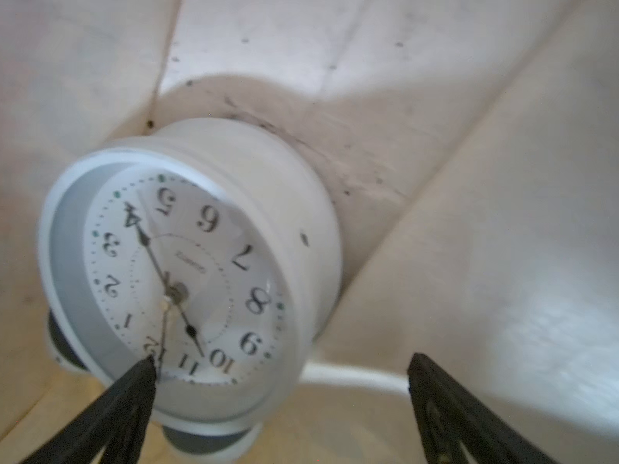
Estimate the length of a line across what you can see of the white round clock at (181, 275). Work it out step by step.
Physical size: about 12.1 cm
Edges: (102, 380), (283, 141)
Apparent size = sqrt((283 - 102)^2 + (380 - 141)^2) = 300 px
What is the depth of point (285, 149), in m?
0.099
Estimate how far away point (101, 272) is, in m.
0.111
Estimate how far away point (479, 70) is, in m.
0.084
